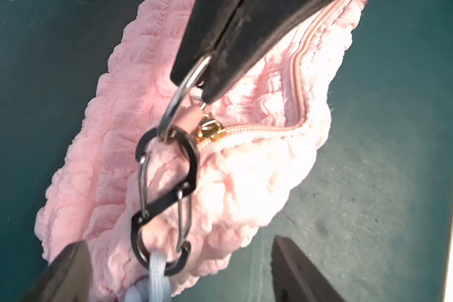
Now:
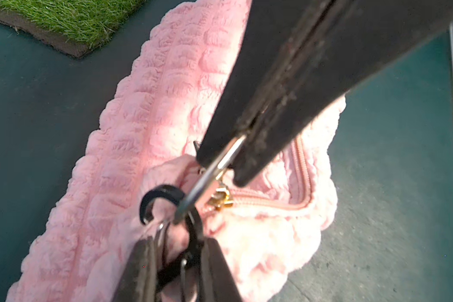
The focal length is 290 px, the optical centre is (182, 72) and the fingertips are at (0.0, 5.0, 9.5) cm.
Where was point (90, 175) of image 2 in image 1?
[101, 114]
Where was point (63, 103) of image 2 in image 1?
[74, 39]
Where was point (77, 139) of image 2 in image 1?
[89, 81]
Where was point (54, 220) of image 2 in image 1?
[72, 154]
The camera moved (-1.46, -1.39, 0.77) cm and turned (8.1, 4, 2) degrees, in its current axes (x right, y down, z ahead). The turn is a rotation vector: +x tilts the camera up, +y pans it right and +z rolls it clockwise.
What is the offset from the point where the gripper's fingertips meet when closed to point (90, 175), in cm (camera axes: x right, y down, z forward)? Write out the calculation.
Match in image 1: (101, 114)
Lens distortion: small, but non-square pixels can throw off triangulation
Estimated depth ≈ 16.2 cm
Right of the camera ≈ -5.1 cm
Down from the camera ≈ 5.3 cm
From the fingertips = (right, down, depth) - fingertips = (-5.1, 5.3, 16.2) - (0.0, 5.0, 9.5) = (-5.1, 0.3, 6.7) cm
Between the fingers? no
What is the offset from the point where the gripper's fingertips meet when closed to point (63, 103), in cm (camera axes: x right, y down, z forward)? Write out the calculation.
Match in image 1: (74, 39)
Lens distortion: small, but non-square pixels can throw off triangulation
Estimated depth ≈ 26.4 cm
Right of the camera ≈ -10.8 cm
Down from the camera ≈ 2.6 cm
From the fingertips = (right, down, depth) - fingertips = (-10.8, 2.6, 26.4) - (0.0, 5.0, 9.5) = (-10.8, -2.4, 16.9) cm
Between the fingers? no
